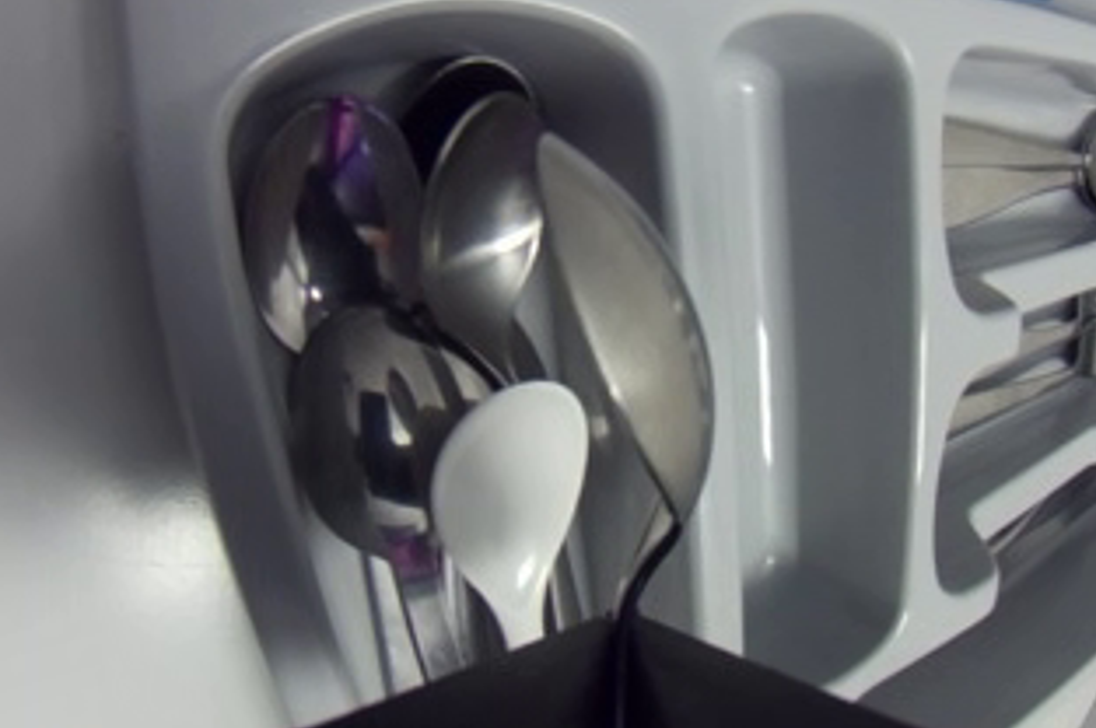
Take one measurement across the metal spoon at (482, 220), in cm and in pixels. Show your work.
True size ≈ 3.5 cm
Endpoints: (458, 339), (509, 95)
Apparent size = √((509 − 458)² + (339 − 95)²) = 249 px
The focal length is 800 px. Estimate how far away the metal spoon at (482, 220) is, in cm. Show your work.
Depth = focal length × true size ÷ apparent size = 800 × 3.5 ÷ 249 = 11.2 cm
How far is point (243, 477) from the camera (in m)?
0.089
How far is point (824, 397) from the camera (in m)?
0.158
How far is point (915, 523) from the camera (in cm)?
15.3
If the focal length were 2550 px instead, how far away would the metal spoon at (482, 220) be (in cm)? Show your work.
Depth = focal length × true size ÷ apparent size = 2550 × 3.5 ÷ 249 = 35.8 cm
